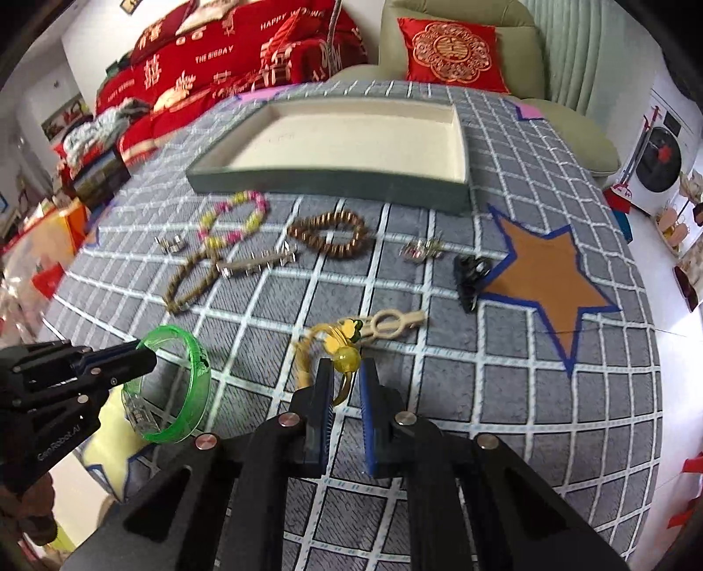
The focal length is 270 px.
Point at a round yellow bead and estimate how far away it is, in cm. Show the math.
Position in the image: (347, 359)
Edges: (332, 361), (360, 357)
Apparent size = sqrt((360 - 332)^2 + (361 - 357)^2) = 28 px
Actual size ≈ 1.3 cm
Depth = focal length * actual size / apparent size = 270 * 1.3 / 28 = 12.5 cm
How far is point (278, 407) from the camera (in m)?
0.150
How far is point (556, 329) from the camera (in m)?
0.151
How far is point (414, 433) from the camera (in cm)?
6.8
